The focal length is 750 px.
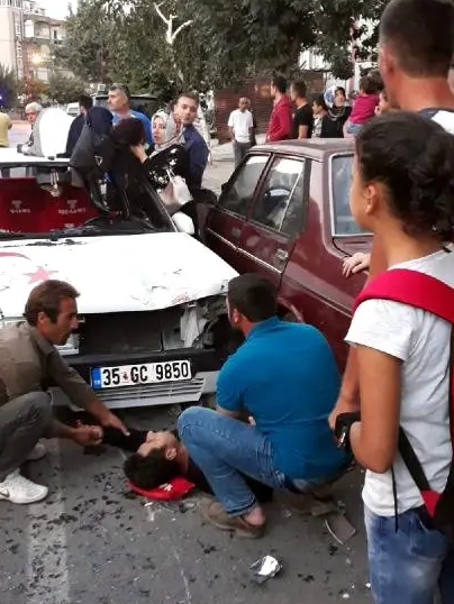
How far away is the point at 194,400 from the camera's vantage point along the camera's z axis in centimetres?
444

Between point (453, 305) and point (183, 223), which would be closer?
point (453, 305)

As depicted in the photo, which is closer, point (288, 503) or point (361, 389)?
point (361, 389)

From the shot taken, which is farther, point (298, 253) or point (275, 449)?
point (298, 253)

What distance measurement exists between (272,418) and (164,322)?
146cm

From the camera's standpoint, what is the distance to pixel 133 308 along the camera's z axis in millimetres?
4227

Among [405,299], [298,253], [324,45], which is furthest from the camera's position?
[324,45]

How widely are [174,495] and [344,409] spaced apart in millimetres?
1975

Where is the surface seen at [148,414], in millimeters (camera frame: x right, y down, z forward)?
(-489, 707, 4644)

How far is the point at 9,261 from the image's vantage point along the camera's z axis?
4.59 m

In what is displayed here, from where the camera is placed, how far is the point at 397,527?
1809 millimetres

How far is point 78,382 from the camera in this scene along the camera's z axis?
3.91 m

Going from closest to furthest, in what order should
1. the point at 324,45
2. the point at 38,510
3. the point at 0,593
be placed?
the point at 0,593, the point at 38,510, the point at 324,45

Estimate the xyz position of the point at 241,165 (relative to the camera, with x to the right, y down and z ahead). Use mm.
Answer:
(109, -1061, 5814)

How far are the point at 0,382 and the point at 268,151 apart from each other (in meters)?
2.67

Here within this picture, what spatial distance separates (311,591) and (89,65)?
37.5 metres

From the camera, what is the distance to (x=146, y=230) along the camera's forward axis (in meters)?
5.57

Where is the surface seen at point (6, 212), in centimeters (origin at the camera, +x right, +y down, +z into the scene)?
(-175, -71, 588)

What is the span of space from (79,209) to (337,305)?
2885 mm

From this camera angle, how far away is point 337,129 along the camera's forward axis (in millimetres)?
11266

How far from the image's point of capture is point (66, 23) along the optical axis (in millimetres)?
40240

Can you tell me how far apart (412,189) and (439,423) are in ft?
1.77

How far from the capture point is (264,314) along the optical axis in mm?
3123
